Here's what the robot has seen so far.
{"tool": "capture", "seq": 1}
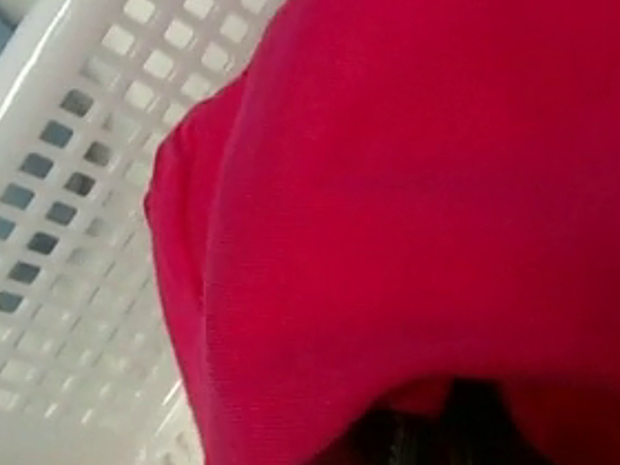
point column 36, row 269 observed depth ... 10.7 in.
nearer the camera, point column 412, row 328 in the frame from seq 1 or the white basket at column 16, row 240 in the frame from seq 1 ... Point column 412, row 328 in the frame from seq 1.
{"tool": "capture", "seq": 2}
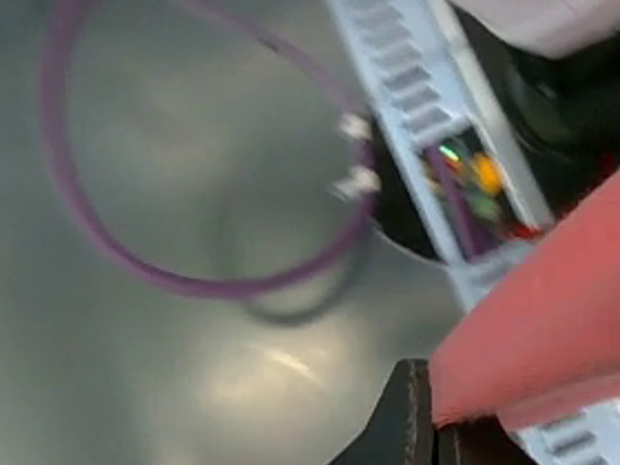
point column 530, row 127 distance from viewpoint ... 13.1 in.
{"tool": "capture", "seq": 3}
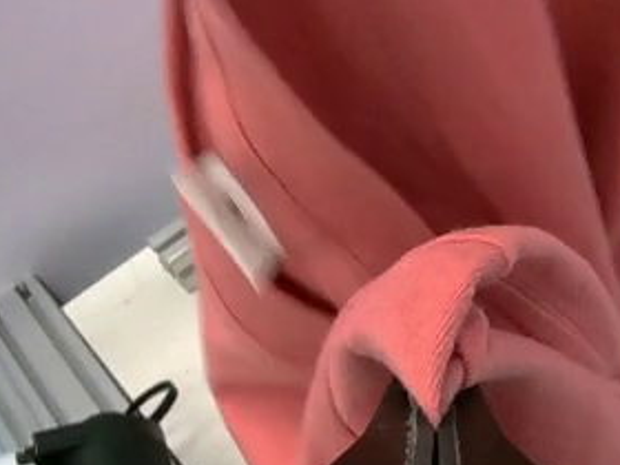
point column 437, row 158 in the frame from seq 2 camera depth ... 14.8 in.
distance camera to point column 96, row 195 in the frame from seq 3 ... 30.1 in.
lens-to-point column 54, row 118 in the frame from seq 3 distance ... 27.6 in.
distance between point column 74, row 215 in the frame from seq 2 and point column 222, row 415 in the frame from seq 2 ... 4.7 in.
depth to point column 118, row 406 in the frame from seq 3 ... 26.1 in.
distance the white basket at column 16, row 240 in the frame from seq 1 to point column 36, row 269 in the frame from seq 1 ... 0.5 in.
